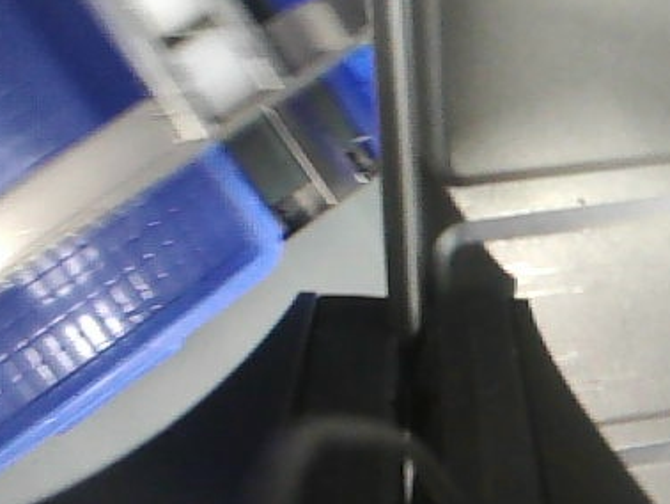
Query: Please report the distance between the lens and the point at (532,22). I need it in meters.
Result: The camera is 0.125 meters from the point at (532,22).
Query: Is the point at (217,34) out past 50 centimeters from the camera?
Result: no
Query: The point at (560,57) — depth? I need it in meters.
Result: Looks like 0.128 meters.
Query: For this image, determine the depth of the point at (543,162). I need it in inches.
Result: It's roughly 5.3 inches from the lens.
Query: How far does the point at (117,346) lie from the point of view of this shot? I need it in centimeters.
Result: 81.7 centimeters.
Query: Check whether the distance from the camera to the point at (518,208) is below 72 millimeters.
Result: no
